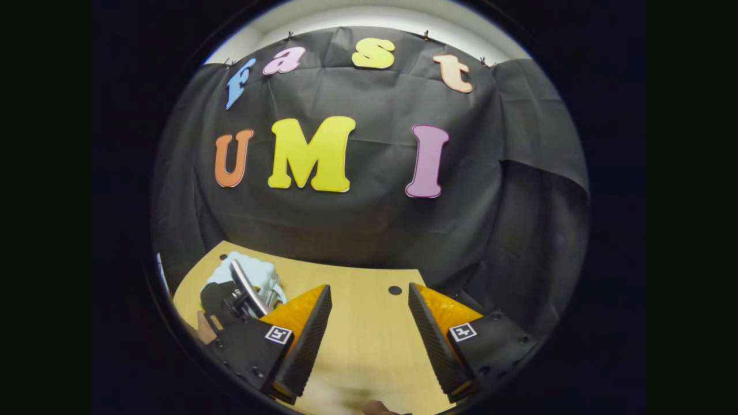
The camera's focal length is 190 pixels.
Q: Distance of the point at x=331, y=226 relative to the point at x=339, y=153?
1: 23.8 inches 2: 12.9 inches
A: 2: 12.9 inches
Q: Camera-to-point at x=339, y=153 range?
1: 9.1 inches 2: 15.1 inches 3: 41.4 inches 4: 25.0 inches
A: 4: 25.0 inches
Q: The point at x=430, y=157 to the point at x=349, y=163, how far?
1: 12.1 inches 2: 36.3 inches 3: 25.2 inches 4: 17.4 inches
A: 1: 12.1 inches
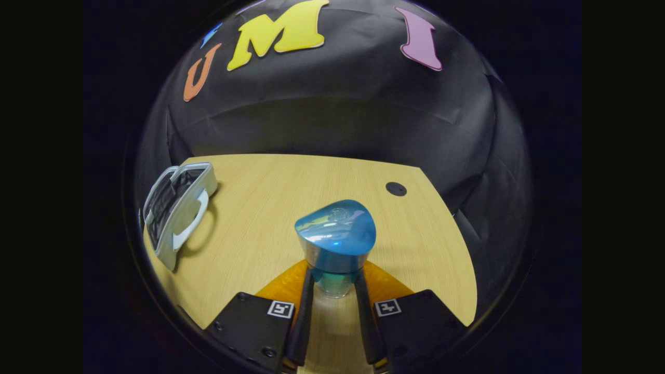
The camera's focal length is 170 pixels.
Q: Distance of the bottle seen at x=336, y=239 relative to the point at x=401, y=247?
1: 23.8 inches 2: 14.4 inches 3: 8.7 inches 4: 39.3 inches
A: 3: 8.7 inches
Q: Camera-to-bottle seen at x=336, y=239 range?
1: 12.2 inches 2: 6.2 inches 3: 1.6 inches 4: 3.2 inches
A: 4: 3.2 inches
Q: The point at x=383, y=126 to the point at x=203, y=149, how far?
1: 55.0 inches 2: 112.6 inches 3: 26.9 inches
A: 3: 26.9 inches
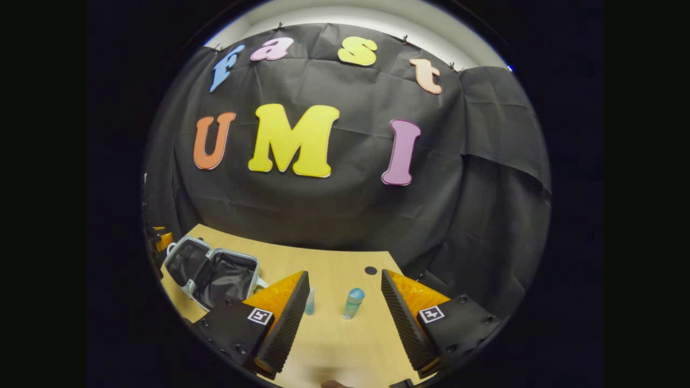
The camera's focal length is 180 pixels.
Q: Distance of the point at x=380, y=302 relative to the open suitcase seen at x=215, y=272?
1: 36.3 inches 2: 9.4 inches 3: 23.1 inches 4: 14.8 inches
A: 3: 23.1 inches
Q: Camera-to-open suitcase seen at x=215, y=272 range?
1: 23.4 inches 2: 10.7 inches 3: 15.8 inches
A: 3: 15.8 inches
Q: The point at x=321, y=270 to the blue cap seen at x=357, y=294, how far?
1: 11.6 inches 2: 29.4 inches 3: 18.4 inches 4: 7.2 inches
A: 1: 11.6 inches
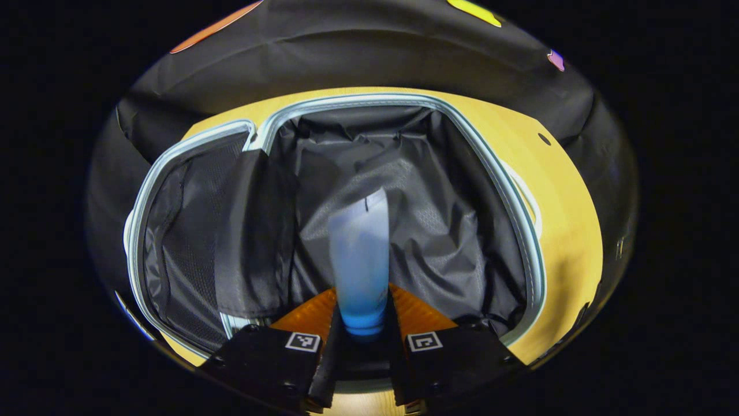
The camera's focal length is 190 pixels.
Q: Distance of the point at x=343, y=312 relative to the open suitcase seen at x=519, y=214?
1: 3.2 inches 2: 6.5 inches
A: 2: 6.5 inches
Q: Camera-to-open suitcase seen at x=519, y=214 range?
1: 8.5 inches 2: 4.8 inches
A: 2: 4.8 inches
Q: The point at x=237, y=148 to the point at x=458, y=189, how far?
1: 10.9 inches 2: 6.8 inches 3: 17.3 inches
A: 1: 10.9 inches
